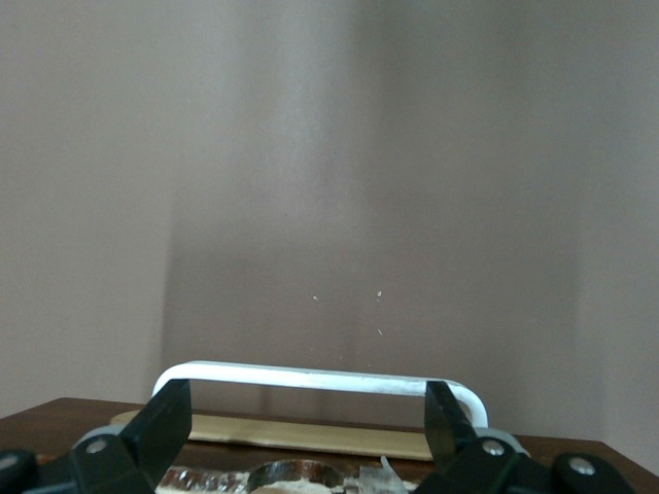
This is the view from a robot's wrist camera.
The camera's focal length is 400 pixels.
What's the camera depth reading for point (147,41)? (in millimetres) Tell me briefly.
Answer: The z-distance from the camera to point (147,41) is 363 mm.
Which has more distance from the camera: point (247,396) or point (152,430)? Tell me briefly.
Answer: Seen from the camera, of point (152,430) and point (247,396) the further one is point (247,396).
What's the camera's distance to point (152,59)? (in millimetres) Tell me briefly.
Answer: In this image, the depth of point (152,59) is roughly 362 mm.
What's the depth to point (306,205)? (in millimetres) Tell me briefly.
Answer: The camera sees point (306,205) at a depth of 348 mm.
